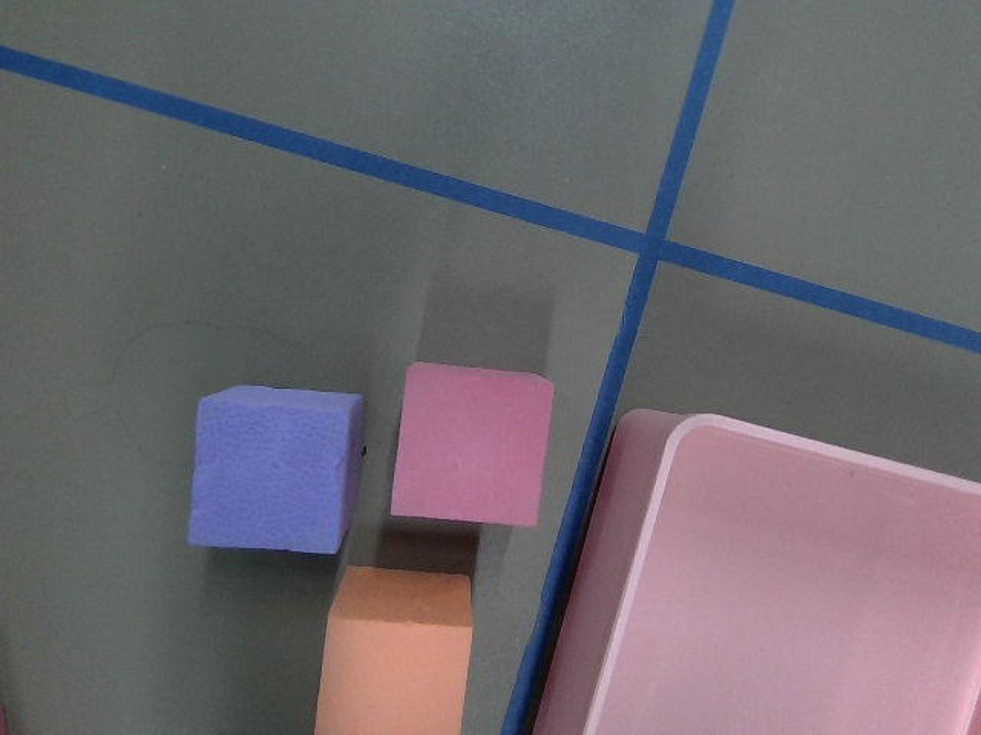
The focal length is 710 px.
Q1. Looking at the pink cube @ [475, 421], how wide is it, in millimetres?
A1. 58 mm.

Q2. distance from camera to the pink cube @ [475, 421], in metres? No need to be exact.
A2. 0.28 m.

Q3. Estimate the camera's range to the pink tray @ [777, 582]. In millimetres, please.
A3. 353 mm.

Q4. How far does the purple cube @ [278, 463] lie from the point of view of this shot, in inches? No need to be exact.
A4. 11 in.

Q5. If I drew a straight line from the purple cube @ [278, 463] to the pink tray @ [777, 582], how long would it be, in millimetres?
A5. 248 mm.

